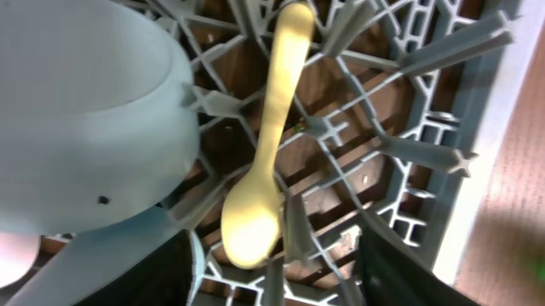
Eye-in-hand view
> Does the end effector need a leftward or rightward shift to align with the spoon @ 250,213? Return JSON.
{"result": "left"}
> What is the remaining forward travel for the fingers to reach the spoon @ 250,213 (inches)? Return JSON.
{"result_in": 2.6}
